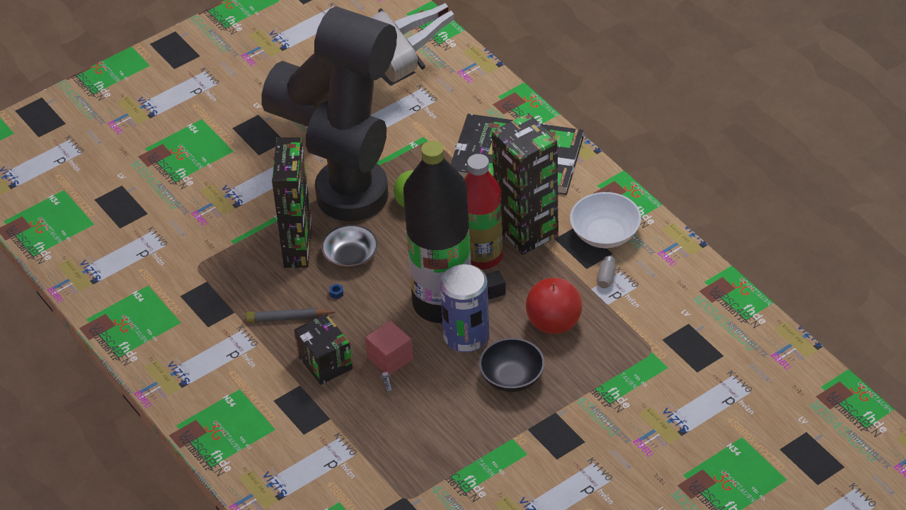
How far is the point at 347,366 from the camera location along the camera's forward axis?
3.300 metres

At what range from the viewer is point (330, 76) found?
11.123ft

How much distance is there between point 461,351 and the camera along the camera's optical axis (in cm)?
331.8

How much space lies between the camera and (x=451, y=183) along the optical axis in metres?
3.190

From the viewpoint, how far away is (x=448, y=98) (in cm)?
368.0

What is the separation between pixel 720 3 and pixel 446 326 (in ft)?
5.780

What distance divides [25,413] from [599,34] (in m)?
1.434

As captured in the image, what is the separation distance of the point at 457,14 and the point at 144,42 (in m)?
1.183

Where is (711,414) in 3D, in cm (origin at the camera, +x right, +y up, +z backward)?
(35.8, -22.0, -323.1)

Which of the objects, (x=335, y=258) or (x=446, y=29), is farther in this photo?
(x=446, y=29)

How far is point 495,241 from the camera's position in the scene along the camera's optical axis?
3.399 m

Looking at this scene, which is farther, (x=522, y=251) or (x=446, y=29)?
(x=446, y=29)

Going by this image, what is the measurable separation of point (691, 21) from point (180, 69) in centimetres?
142.1

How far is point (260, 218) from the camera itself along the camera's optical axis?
11.547 ft

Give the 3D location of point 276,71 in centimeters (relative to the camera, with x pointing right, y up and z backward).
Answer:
(-26.9, 27.9, -355.0)

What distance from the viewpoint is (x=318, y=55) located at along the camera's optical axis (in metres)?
3.364

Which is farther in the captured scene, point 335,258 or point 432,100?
point 432,100
